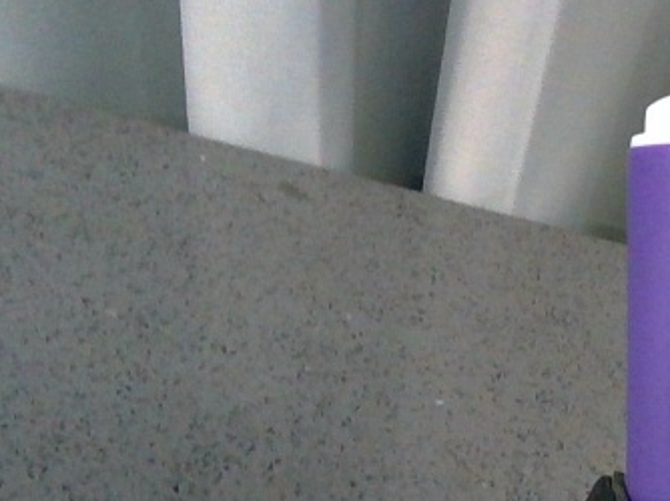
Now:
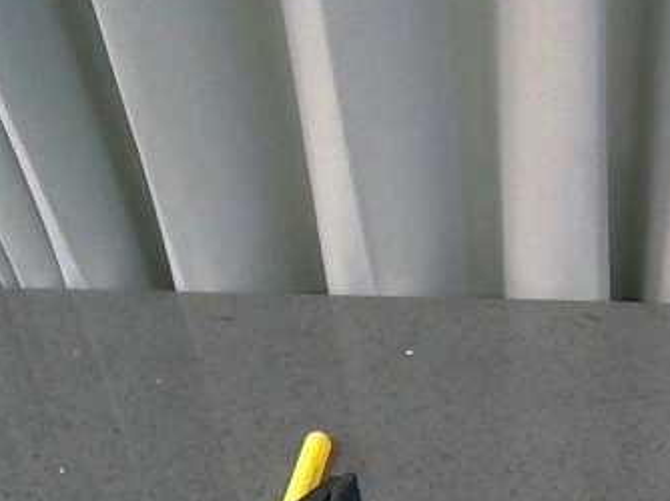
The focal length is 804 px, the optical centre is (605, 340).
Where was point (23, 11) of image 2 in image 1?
out of view
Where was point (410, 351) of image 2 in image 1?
out of view
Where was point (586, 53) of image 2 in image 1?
out of view
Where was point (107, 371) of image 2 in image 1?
out of view
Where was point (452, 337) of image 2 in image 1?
[10, 168]
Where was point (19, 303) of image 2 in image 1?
out of view
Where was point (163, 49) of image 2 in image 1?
out of view
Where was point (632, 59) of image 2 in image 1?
out of view
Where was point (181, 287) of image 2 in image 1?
out of view
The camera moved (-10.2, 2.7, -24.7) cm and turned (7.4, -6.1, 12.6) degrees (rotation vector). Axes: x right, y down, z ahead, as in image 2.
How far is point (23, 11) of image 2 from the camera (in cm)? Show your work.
In image 1: out of view, so can't triangulate
Depth by eye ≈ 53.1 cm
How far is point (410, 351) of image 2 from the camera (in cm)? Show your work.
In image 1: out of view, so can't triangulate
Depth by eye ≈ 58.8 cm
